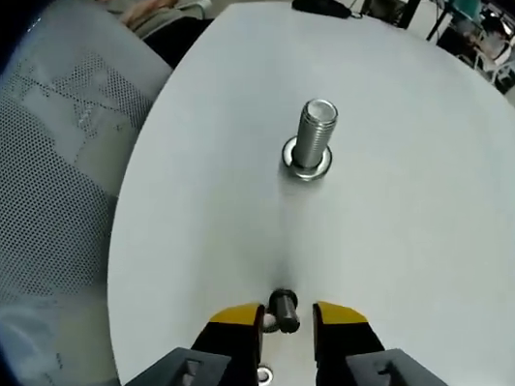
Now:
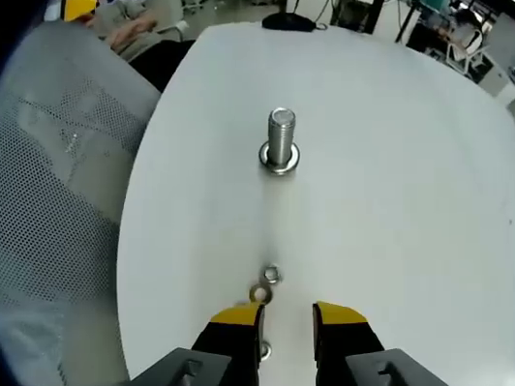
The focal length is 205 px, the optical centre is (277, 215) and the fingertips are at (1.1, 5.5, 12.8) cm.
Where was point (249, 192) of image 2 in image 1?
[266, 196]
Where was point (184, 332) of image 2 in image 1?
[180, 338]
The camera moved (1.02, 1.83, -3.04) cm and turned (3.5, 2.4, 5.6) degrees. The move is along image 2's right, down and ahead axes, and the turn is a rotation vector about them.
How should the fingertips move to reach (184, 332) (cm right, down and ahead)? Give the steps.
In image 1: (180, 338)
Lens distortion: too large to triangulate
Depth by eye ≈ 14.9 cm
Right of the camera ≈ -8.4 cm
Down from the camera ≈ 10.6 cm
Offset = (right, down, depth) − fingertips = (-8.4, 10.6, 14.9) − (1.1, 5.5, 12.8) = (-9.5, 5.1, 2.1) cm
If I closed now, would that point be between the fingertips? no
